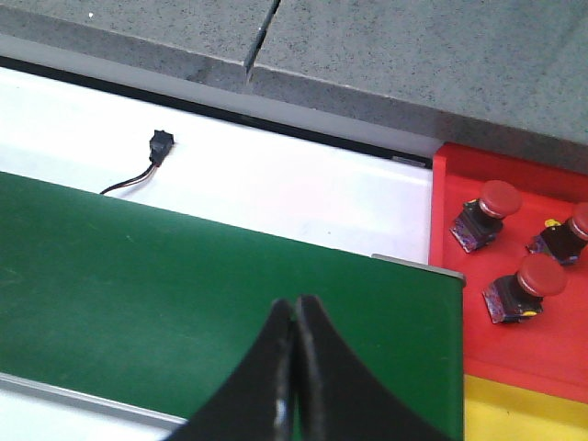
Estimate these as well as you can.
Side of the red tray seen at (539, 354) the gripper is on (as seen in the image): left
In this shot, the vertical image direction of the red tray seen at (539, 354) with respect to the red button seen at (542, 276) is down.
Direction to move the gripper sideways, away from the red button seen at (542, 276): left.
